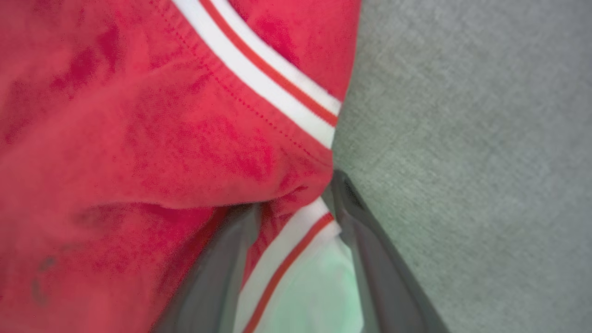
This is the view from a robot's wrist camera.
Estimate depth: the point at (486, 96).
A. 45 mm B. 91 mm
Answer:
B.
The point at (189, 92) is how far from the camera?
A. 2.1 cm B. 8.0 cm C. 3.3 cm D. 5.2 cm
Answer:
B.
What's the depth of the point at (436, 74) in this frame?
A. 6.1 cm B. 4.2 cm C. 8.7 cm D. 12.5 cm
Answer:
C.
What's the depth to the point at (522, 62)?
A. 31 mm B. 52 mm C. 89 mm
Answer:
C.
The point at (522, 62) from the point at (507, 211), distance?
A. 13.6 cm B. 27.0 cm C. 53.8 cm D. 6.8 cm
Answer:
D.
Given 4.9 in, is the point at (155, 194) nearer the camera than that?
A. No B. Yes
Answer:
B.
